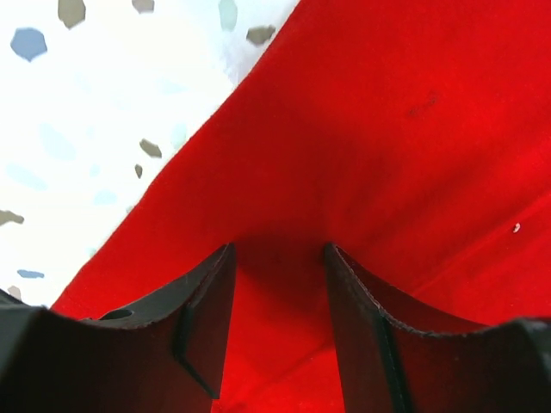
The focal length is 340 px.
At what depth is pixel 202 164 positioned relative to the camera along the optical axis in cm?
14.0

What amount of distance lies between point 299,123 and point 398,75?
3.9 centimetres

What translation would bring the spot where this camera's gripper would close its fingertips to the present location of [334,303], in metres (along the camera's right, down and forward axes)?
(0.020, 0.016, -0.025)

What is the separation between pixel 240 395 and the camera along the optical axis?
0.188 m

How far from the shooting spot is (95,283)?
6.69 inches

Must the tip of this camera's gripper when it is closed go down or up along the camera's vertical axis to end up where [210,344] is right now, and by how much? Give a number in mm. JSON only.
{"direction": "down", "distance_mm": 21}

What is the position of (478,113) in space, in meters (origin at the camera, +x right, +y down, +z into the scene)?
(0.071, -0.036, 0.121)

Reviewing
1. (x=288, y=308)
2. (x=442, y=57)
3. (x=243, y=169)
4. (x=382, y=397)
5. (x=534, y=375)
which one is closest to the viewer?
(x=534, y=375)

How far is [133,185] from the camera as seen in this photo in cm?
15.1

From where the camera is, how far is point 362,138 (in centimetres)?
13.0

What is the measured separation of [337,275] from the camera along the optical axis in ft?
0.383

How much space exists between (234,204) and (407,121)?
3.01 inches

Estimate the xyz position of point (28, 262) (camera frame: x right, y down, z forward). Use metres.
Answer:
(-0.136, 0.027, 0.179)

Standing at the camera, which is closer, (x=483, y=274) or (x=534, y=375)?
(x=534, y=375)

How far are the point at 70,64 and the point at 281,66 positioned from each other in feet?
0.280

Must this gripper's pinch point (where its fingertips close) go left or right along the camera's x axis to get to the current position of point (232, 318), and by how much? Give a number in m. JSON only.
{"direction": "left", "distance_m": 0.023}

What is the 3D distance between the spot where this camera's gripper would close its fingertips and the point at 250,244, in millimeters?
13

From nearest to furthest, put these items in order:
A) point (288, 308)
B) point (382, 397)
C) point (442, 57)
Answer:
point (382, 397), point (442, 57), point (288, 308)

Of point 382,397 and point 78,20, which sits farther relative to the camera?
point 78,20

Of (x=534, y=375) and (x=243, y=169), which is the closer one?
(x=534, y=375)

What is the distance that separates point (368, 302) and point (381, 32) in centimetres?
9.0

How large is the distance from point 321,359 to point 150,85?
149 millimetres

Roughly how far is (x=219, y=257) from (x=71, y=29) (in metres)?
0.104

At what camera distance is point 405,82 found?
0.394ft

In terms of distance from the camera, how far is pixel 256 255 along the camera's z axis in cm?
15.4

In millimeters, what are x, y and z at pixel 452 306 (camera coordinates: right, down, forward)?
(76, 43, 151)

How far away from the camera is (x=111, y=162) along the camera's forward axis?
148 mm
